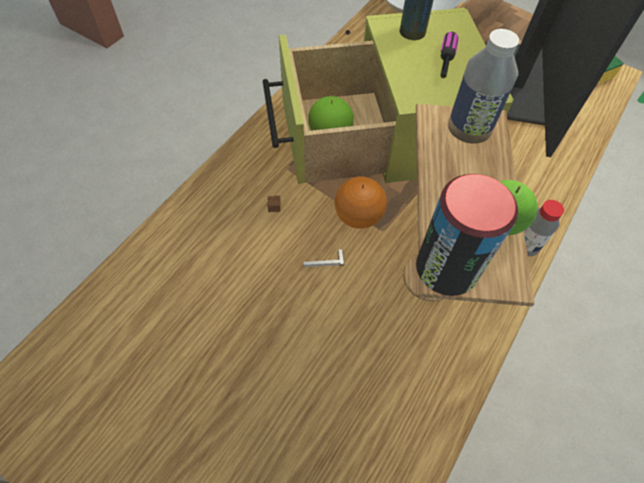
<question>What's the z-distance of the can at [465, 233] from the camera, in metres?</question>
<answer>0.410</answer>
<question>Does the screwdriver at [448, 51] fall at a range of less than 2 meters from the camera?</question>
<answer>Yep.</answer>
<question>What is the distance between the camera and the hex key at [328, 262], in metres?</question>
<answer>0.771</answer>
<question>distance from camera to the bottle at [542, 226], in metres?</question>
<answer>0.729</answer>
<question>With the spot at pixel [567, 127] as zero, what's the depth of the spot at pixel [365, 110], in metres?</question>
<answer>0.221</answer>
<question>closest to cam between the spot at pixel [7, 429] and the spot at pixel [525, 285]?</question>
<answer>spot at pixel [525, 285]</answer>
